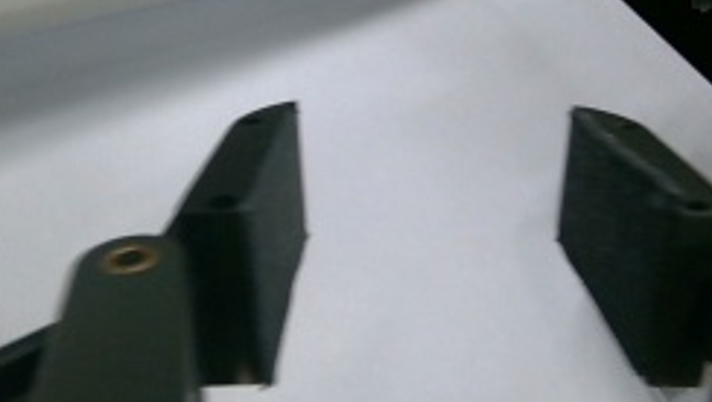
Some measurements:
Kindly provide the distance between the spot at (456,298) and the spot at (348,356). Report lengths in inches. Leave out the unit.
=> 2.1
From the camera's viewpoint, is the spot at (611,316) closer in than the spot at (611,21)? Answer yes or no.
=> Yes.
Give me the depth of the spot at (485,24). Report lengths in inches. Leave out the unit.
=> 14.6
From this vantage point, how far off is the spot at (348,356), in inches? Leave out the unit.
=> 8.5
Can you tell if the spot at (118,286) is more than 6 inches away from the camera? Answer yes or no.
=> No.
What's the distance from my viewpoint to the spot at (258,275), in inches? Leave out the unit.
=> 3.3
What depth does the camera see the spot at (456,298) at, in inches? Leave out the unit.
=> 9.8
